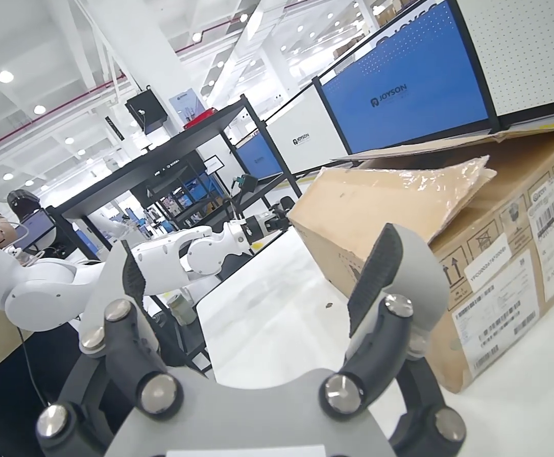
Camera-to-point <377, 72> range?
2357 mm.
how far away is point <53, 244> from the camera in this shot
1126 mm.
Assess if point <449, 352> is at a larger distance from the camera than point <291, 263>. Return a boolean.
False
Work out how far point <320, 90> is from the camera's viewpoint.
2910 mm.
